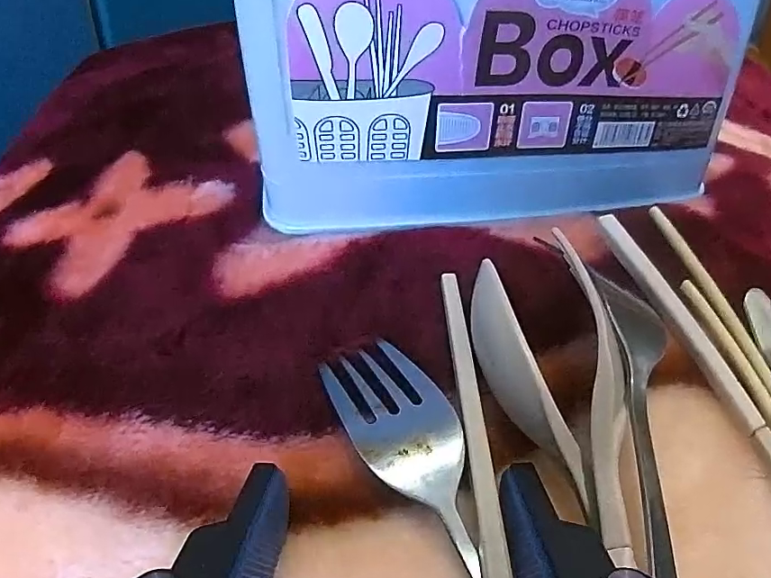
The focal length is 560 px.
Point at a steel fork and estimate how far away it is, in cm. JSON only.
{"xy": [400, 428], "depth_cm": 12.3}
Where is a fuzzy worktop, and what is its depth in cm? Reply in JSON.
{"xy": [49, 294], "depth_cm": 16.7}
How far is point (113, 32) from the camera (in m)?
0.51
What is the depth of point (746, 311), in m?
0.16
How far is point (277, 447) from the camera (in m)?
0.13
